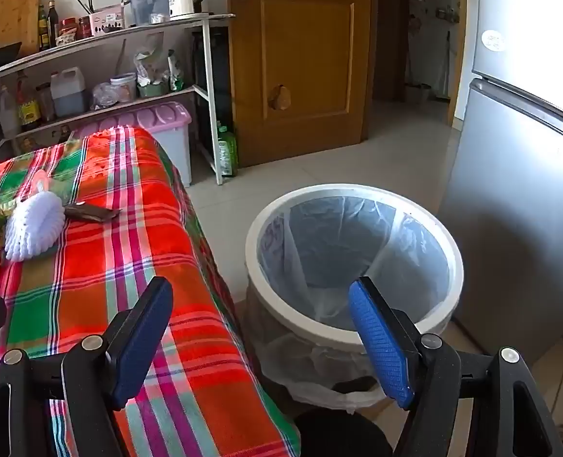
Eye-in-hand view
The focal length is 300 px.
From the viewpoint of this photo, the white lined trash bin @ (356, 259) is 44.9 centimeters away.
The range from the camera to the pink-lidded box @ (168, 133) is 105.3 centimeters.
Along the camera's viewing axis, the surface at (366, 100) is 152.6 centimeters out.
